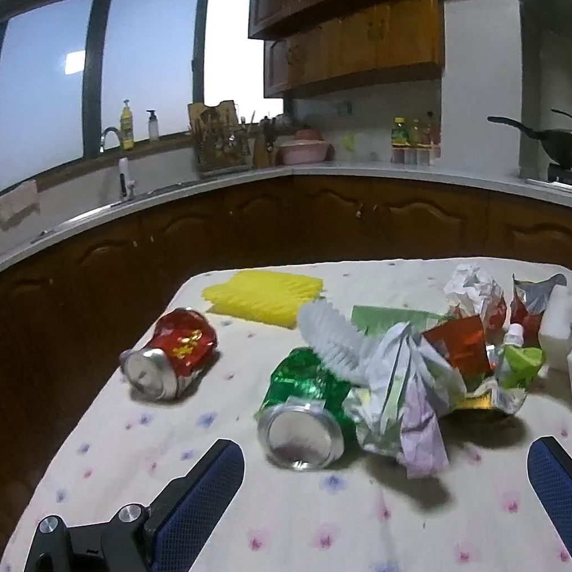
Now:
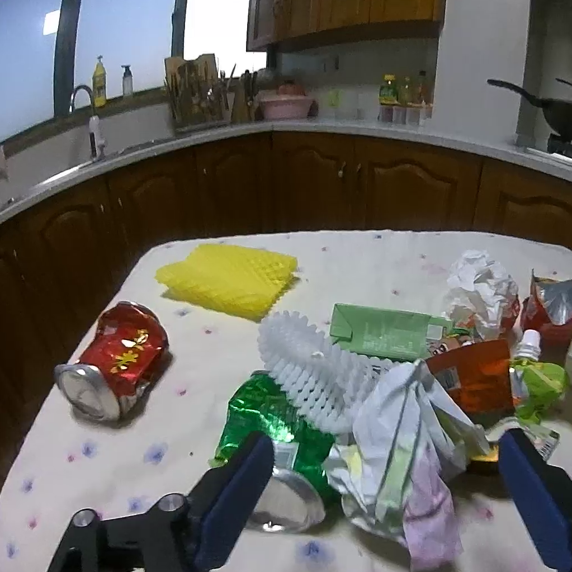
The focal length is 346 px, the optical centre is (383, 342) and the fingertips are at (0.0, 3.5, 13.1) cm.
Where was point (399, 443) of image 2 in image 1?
[396, 375]
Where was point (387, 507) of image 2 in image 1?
[387, 420]
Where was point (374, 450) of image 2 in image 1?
[379, 383]
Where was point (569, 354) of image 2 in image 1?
[539, 333]
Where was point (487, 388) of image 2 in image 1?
[469, 356]
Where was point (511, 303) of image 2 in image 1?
[496, 302]
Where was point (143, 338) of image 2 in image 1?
[197, 336]
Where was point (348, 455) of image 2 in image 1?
[361, 393]
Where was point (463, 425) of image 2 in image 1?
[444, 368]
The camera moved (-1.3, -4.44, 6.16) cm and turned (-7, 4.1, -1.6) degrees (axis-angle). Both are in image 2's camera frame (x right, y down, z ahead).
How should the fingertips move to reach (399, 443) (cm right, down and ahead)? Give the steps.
In image 1: (396, 375)
Lens distortion: small
With the camera's turn undone = (396, 375) rotated by (7, -4.1, 1.6) degrees = (371, 333)
Shift in y = 333 - 443 = -110 px
Pixels from centre = 333 - 342 = -9 px
Depth = (focal length * move down - pixels from centre * move ahead) / shift = (346 * (-4.44) - (-9) * 6.16) / (-110) = (-1536.24 - (-55.44)) / (-110) = -1480.8 / (-110) = 13.5 cm
Right of the camera ≈ 0.7 cm
Down from the camera ≈ 4.1 cm
From the fingertips = (right, down, depth) - fingertips = (0.7, 4.1, 13.5) - (0.0, 3.5, 13.1) = (0.7, 0.6, 0.4) cm
Would closing now pinch that exact spot? yes
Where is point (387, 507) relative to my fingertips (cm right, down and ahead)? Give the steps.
In image 1: (387, 420)
Lens distortion: too large to triangulate
Depth by eye ≈ 12.2 cm
Right of the camera ≈ 0.2 cm
Down from the camera ≈ 6.3 cm
From the fingertips = (right, down, depth) - fingertips = (0.2, 6.3, 12.2) - (0.0, 3.5, 13.1) = (0.2, 2.8, -0.9) cm
Would closing now pinch that exact spot? no
